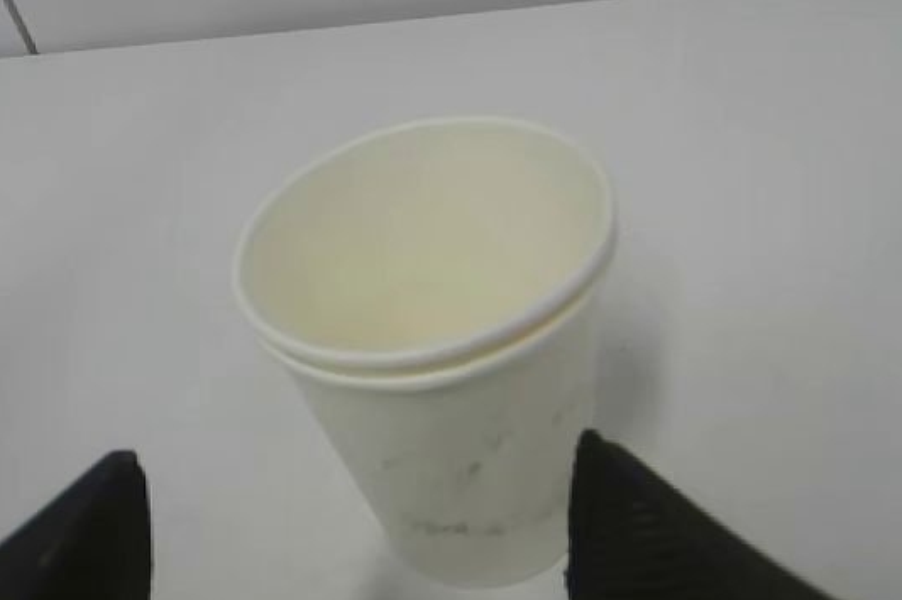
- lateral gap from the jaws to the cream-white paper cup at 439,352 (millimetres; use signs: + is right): 13
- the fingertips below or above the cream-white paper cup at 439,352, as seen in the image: below
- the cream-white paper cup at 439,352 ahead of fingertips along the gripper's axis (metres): 0.02
